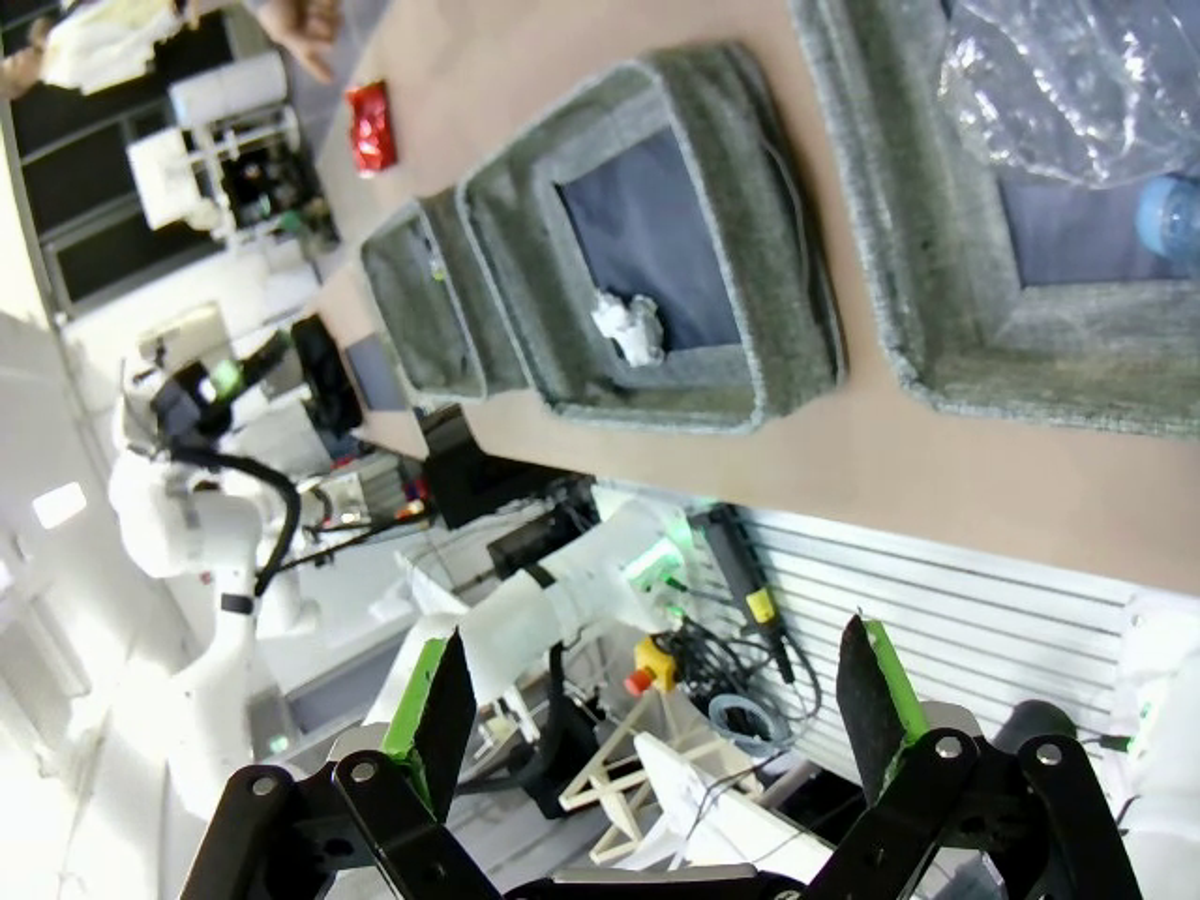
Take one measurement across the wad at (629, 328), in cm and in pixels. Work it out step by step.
Physical size ≈ 5.1 cm
Opposite edges: (629, 302), (629, 364)
Size in the image = 364 − 302 = 62 px
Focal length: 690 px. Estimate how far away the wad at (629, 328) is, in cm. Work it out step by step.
Distance from the camera = focal length × physical size ÷ size in the image = 690 × 5.1 ÷ 62 = 56.8 cm
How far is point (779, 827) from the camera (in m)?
0.812
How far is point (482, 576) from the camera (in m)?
3.072
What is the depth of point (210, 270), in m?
4.543
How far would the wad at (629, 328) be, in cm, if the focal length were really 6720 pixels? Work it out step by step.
Distance from the camera = focal length × physical size ÷ size in the image = 6720 × 5.1 ÷ 62 = 552.8 cm
